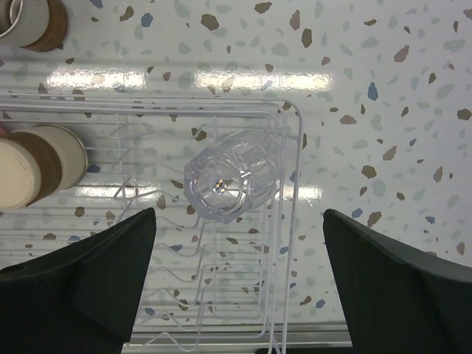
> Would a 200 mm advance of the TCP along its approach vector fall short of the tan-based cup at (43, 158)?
No
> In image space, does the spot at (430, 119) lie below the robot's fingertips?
No.
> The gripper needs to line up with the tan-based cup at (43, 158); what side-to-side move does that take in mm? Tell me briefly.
For the tan-based cup at (43, 158): 183 mm left.
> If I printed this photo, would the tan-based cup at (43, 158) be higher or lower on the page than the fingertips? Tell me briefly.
The tan-based cup at (43, 158) is higher in the photo.
